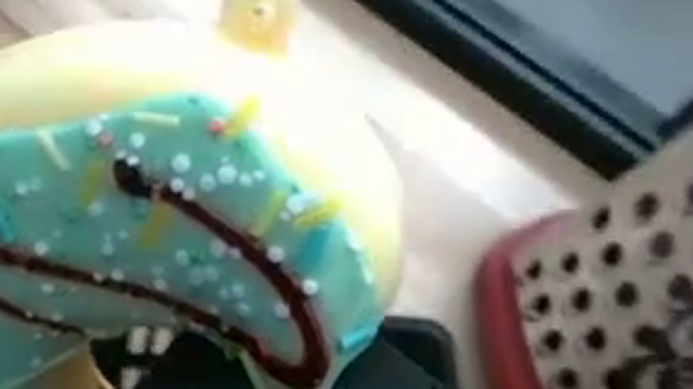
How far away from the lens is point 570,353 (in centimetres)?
26.0

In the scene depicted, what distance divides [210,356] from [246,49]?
3.3cm

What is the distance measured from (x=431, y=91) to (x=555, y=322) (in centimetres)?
13.8

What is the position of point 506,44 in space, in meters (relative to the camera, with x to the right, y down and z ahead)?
(0.071, -0.069, 0.380)

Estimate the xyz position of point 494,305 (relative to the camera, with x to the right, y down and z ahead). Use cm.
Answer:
(5.0, 3.9, 29.1)

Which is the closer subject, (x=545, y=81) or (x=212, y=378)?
(x=212, y=378)

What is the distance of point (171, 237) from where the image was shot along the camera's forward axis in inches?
3.08

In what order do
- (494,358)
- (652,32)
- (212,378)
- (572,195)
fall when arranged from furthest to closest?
(652,32) > (572,195) > (494,358) > (212,378)

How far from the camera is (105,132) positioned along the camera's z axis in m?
0.075

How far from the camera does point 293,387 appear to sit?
0.265 feet

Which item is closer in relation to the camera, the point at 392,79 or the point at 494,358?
the point at 494,358

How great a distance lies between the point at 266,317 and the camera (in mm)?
81

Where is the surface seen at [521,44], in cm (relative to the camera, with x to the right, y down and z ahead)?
(7.8, -6.9, 38.3)

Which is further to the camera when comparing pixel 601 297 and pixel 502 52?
pixel 502 52

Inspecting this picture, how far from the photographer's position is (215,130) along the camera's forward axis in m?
0.076

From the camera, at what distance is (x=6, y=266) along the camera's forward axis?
79 millimetres

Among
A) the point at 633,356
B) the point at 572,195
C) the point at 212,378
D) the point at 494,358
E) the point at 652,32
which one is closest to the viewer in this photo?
the point at 212,378

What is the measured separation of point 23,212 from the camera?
7.7cm

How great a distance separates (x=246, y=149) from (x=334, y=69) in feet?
0.940

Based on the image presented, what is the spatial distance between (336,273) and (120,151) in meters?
0.025

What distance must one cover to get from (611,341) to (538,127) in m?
0.145

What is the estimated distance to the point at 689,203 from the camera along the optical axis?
0.751 feet
